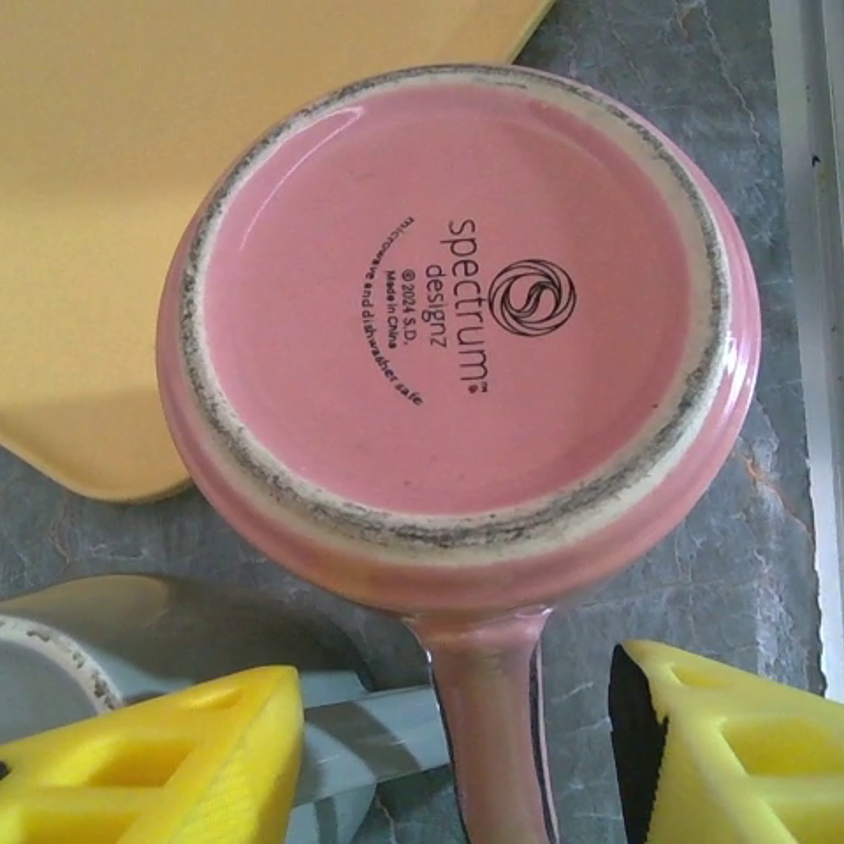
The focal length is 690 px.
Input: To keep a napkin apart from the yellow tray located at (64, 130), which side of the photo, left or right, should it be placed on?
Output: right
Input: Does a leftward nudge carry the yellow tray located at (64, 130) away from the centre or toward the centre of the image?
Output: away from the centre
